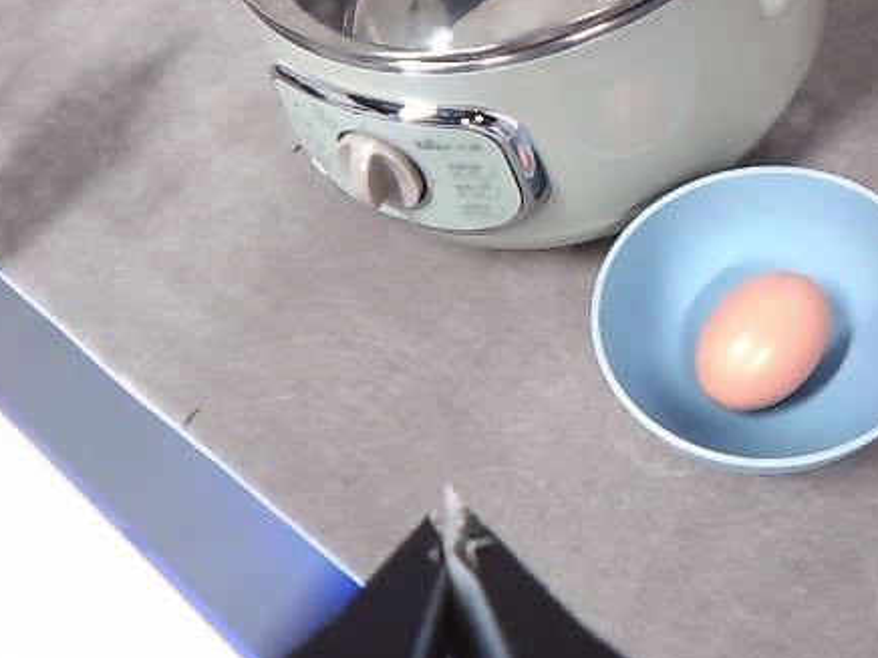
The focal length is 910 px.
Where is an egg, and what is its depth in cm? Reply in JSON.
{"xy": [766, 335], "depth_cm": 33.9}
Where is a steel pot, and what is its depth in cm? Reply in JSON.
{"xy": [510, 61], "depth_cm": 30.6}
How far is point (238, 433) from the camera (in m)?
0.431
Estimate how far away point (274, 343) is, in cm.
44.7
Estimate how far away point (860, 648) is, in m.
0.323
